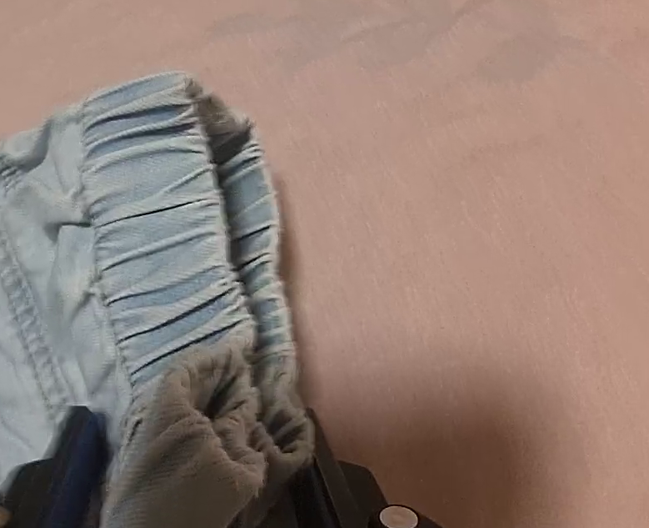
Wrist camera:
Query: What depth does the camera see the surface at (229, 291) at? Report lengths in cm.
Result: It's 10.7 cm away.
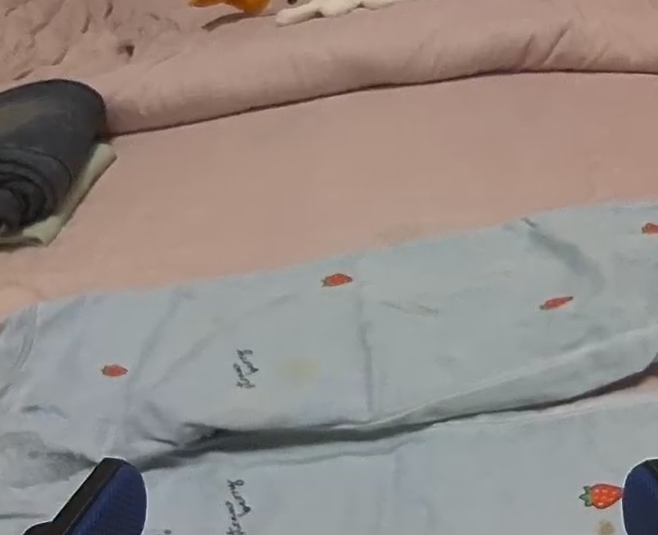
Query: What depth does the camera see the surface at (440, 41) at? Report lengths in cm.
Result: It's 63.5 cm away.
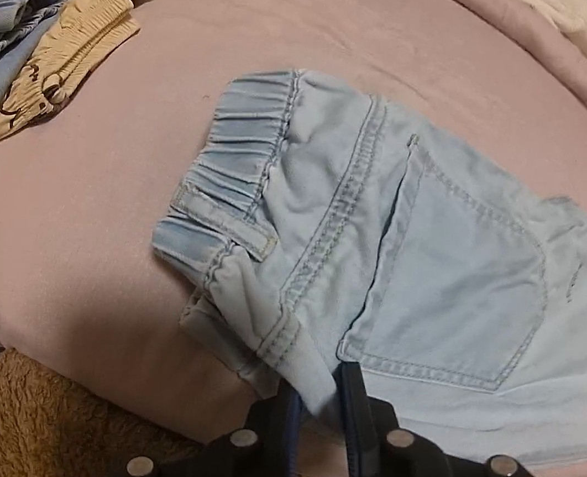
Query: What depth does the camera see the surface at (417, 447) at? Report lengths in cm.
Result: It's 6.3 cm away.
